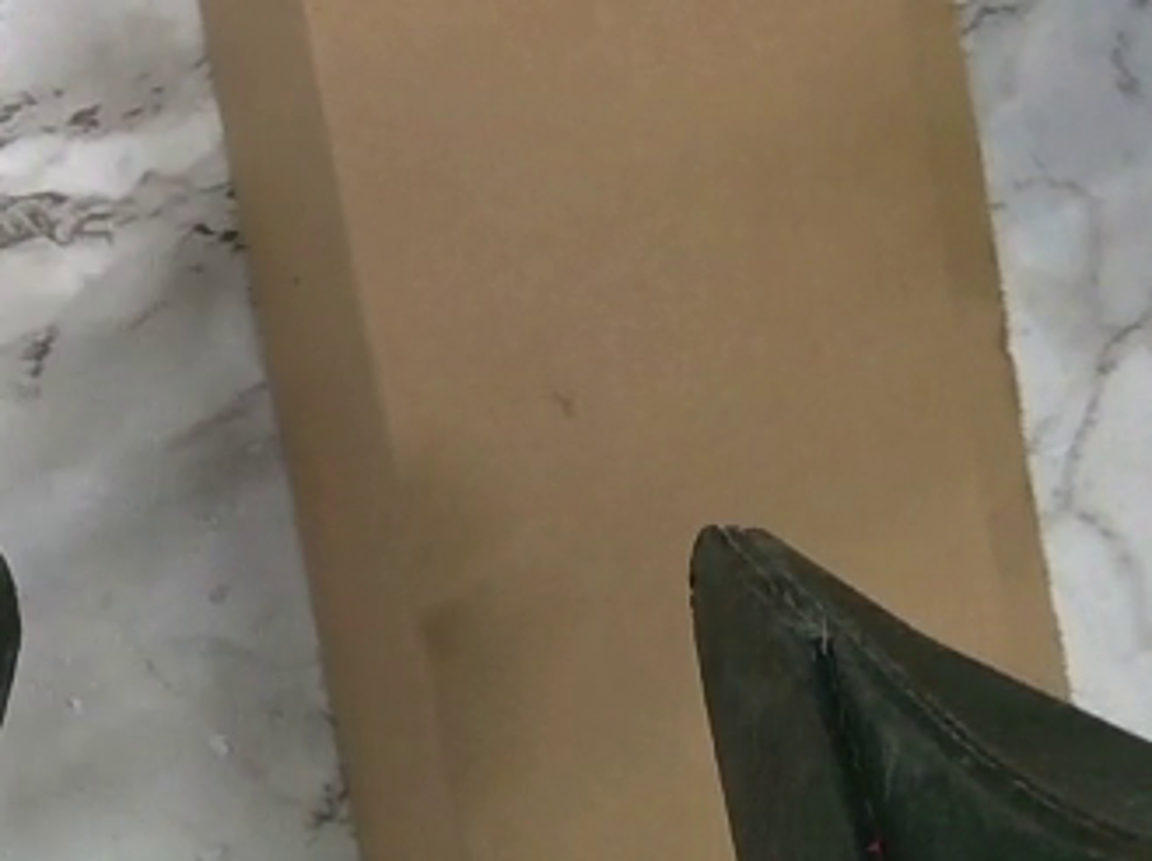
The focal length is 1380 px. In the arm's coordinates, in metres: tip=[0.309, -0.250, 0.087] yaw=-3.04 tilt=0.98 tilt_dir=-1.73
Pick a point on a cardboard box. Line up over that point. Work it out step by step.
Cardboard box: at (590, 71)
Spot straight below the gripper: (206, 531)
Offset right in the picture ≈ 0.038 m
Offset up in the picture ≈ 0.061 m
Picture right, in the arm's axes = (cos(yaw), sin(yaw)) = (cos(-3.04), sin(-3.04)) = (-0.995, -0.101)
Picture up, in the arm's axes = (-sin(yaw), cos(yaw)) = (0.101, -0.995)
Move = offset right × picture right + offset up × picture up = 0.038 × (-0.995, -0.101) + 0.061 × (0.101, -0.995) = (-0.032, -0.065) m
New position = tip + move = (0.309, -0.250) + (-0.032, -0.065) = (0.277, -0.315) m
Distance to move = √((-0.032)² + (-0.065)²) = 0.072 m
Already lined up (within 0.02 m)? 0.072 ≥ 0.02, so no
